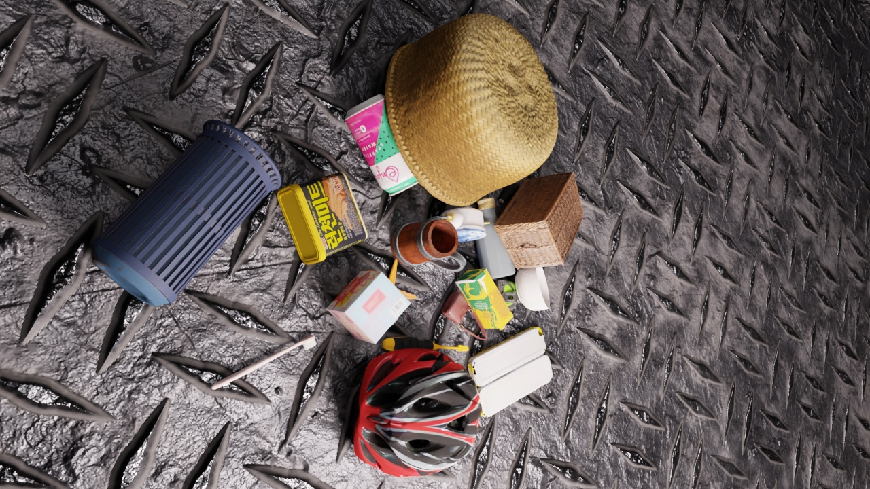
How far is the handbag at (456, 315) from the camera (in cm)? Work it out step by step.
Edge pixels: (447, 299), (486, 338)
True size ≈ 10.8 cm
Apparent size = √((486 − 447)² + (338 − 299)²) = 55 px
Focal length ≈ 620 px
Depth = focal length × true size ÷ apparent size = 620 × 10.8 ÷ 55 = 121.7 cm
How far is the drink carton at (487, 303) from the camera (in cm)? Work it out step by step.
Edge pixels: (467, 270), (502, 330)
True size ≈ 13.5 cm
Apparent size = √((502 − 467)² + (330 − 270)²) = 69 px
Depth = focal length × true size ÷ apparent size = 620 × 13.5 ÷ 69 = 121.3 cm
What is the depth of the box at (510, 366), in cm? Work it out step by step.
Edge pixels: (478, 391), (549, 357)
True size ≈ 16.2 cm
Apparent size = √((549 − 478)² + (391 − 357)²) = 79 px
Depth = focal length × true size ÷ apparent size = 620 × 16.2 ÷ 79 = 127.1 cm
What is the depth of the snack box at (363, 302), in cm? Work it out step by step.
Edge pixels: (393, 283), (347, 331)
True size ≈ 11.0 cm
Apparent size = √((393 − 347)² + (331 − 283)²) = 66 px
Depth = focal length × true size ÷ apparent size = 620 × 11.0 ÷ 66 = 103.3 cm
